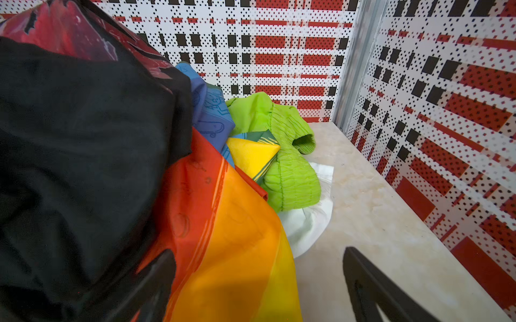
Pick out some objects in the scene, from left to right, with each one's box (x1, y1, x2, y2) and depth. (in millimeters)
1. orange and yellow cloth: [140, 129, 302, 322], 125 mm
2. blue printed cloth: [176, 62, 235, 167], 190 mm
3. lime green garment: [226, 92, 321, 212], 201 mm
4. white cloth: [278, 162, 334, 258], 213 mm

